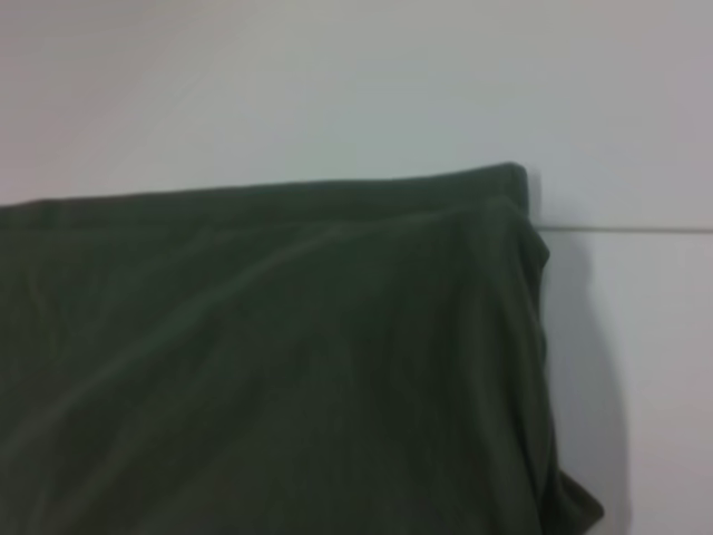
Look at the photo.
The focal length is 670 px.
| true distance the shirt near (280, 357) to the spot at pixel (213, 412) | 3.7 centimetres |
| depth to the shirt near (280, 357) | 30.5 centimetres |
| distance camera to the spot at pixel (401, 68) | 42.3 centimetres |
